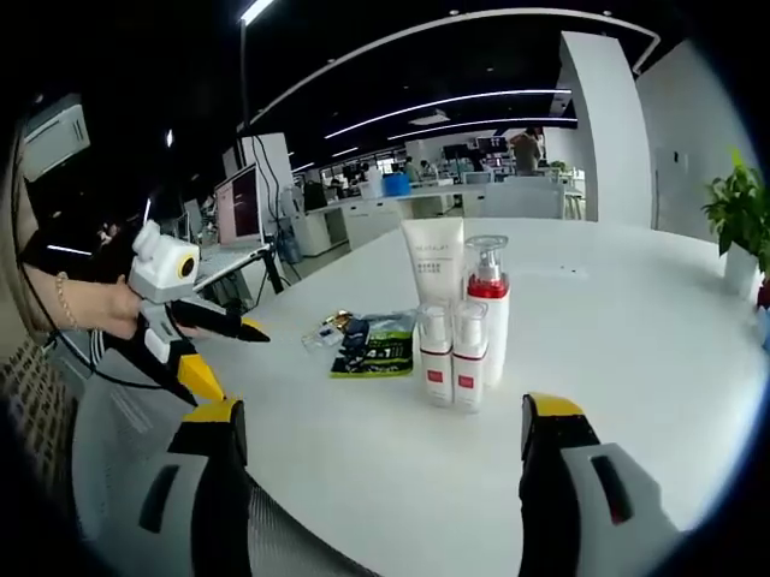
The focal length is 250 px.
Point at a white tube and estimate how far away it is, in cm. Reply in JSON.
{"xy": [434, 239], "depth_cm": 22.8}
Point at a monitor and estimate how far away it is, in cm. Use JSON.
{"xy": [238, 219], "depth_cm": 66.9}
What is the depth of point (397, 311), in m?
0.455
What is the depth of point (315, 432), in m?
0.243
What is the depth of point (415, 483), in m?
0.170
